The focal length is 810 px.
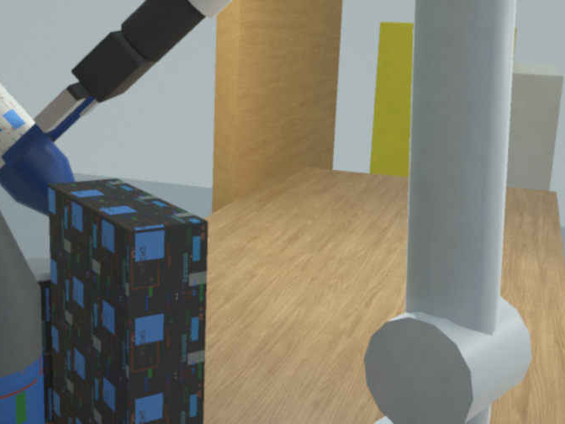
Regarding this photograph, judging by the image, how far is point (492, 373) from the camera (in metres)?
0.556

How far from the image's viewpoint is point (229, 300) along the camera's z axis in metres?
0.993

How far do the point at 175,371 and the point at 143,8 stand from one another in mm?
431

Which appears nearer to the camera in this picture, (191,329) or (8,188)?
(191,329)

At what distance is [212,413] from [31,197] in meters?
0.339

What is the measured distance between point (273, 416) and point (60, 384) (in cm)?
18.7

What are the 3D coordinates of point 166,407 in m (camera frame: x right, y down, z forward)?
(-0.079, 0.133, 0.551)

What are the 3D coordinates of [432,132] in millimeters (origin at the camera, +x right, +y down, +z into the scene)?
(100, -53, 539)

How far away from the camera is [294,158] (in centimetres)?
189.6

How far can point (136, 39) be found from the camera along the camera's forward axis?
2.732 ft

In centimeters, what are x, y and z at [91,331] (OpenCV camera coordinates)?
(-13.7, 8.5, 57.8)

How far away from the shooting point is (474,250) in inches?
21.53

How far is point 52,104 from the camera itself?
825mm

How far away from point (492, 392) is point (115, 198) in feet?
0.980

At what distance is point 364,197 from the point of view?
1603 mm

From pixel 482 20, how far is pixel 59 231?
34.2cm

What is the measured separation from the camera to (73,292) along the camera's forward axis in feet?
1.974

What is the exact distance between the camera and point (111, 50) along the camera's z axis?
826 millimetres

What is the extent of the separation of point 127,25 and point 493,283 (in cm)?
47.9
